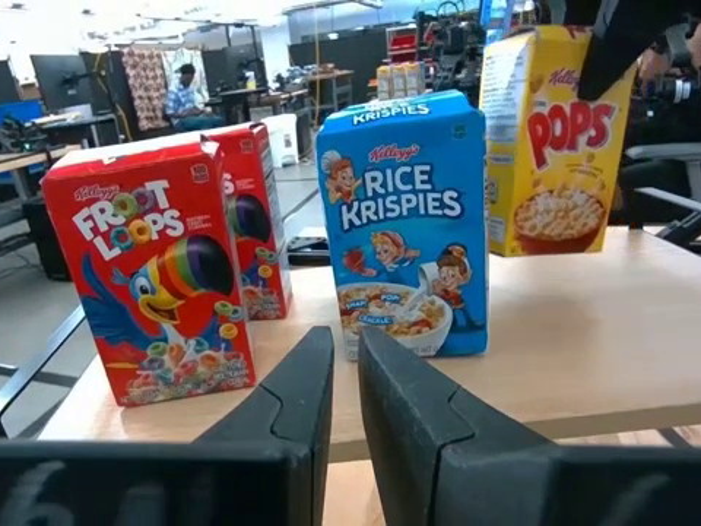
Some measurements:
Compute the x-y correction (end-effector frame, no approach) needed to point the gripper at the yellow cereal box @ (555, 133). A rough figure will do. 13cm right, 3cm up.
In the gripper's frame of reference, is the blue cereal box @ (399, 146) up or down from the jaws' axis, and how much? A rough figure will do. 3cm up.
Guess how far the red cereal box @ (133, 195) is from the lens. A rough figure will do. 20cm.
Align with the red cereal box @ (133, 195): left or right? Left.
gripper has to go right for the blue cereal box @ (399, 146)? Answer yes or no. Yes.
